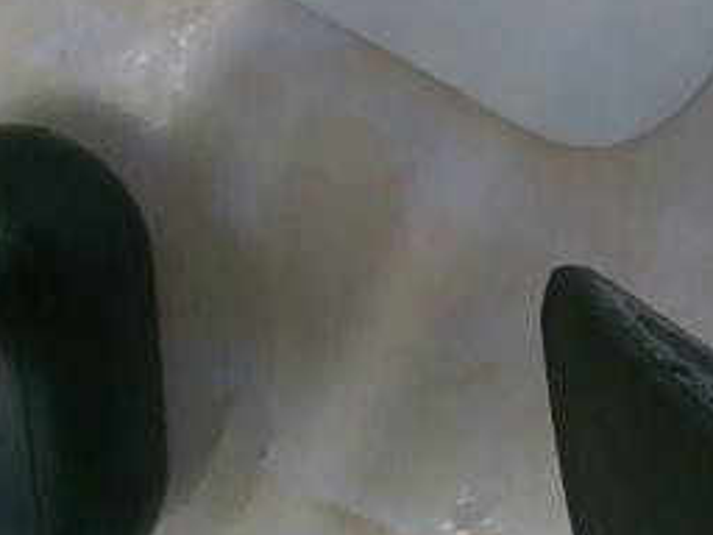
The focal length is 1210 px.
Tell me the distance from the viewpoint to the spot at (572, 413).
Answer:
About 137 mm
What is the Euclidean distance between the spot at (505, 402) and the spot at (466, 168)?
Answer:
About 34 mm
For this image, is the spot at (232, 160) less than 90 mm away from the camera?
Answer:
No
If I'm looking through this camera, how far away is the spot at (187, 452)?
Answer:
About 183 mm
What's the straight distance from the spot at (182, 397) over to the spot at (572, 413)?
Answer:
About 66 mm
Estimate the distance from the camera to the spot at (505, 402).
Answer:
About 175 mm
